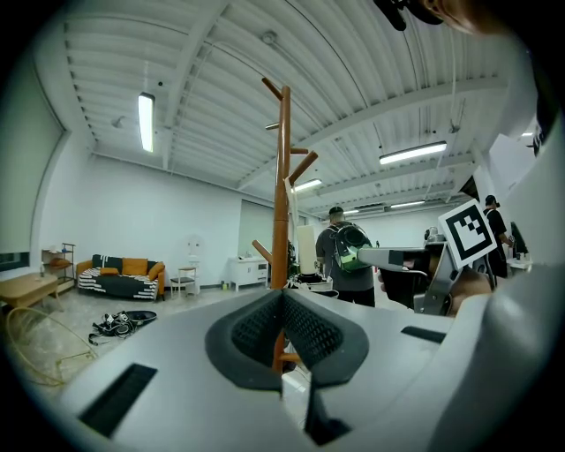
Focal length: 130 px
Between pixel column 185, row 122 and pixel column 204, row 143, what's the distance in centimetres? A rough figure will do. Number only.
69
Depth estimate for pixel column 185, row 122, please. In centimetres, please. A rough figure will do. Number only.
182
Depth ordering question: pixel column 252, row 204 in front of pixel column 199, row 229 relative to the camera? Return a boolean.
False
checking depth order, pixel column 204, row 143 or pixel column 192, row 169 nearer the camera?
pixel column 204, row 143
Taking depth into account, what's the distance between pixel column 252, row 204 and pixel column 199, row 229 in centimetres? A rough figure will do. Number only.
228
